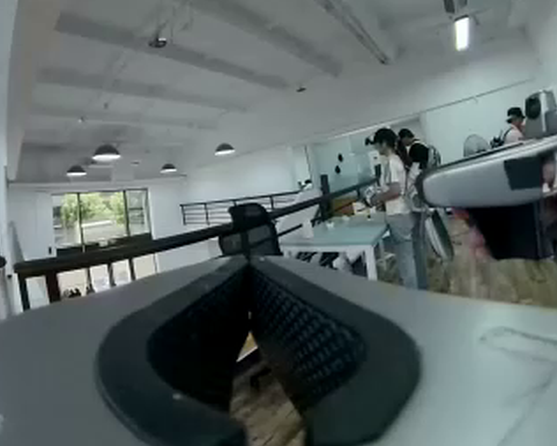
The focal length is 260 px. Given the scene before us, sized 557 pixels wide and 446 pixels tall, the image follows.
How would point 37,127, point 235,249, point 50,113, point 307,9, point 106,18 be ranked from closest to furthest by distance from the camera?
point 235,249 < point 106,18 < point 307,9 < point 50,113 < point 37,127

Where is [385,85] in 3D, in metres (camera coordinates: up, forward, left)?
(2.901, 5.180, -2.472)

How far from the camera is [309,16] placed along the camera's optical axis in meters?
3.25

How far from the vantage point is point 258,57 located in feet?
14.63

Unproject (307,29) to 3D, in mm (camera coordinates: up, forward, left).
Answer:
(3167, 3615, -566)

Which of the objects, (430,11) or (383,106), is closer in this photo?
(430,11)

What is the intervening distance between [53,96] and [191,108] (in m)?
3.25

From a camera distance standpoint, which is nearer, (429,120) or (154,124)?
(429,120)

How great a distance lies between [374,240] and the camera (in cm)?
198.7

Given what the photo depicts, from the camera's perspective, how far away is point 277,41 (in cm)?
366.8

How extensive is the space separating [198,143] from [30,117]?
4.64 metres

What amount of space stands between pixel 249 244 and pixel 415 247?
4.513 feet

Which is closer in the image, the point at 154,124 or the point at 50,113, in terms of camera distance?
the point at 50,113

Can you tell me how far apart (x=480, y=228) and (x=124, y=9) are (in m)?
4.05

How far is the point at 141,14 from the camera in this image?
2518 millimetres

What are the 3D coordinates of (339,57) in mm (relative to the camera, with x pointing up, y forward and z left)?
(3526, 4984, -1437)

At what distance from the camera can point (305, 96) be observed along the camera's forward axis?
611.7cm

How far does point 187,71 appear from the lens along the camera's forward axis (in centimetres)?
435.4

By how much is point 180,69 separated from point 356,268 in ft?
14.90

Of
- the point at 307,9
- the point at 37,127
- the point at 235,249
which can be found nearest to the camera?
the point at 235,249

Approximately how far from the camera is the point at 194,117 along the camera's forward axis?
21.472 feet

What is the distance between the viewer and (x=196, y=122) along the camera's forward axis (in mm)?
6788

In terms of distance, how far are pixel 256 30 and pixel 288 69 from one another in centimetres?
211.2
